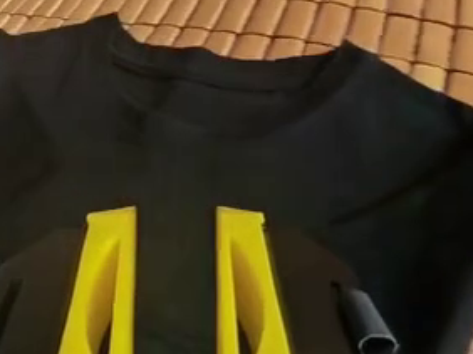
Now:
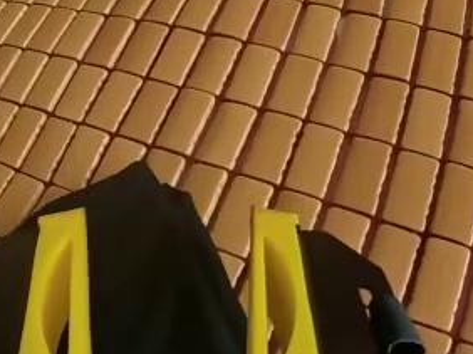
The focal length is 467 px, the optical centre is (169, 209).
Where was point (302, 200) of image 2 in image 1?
out of view
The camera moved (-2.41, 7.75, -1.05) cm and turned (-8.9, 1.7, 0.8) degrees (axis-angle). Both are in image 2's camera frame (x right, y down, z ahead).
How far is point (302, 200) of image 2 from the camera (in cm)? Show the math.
Same point in image 1: out of view, so can't triangulate
Depth ≈ 20.4 cm
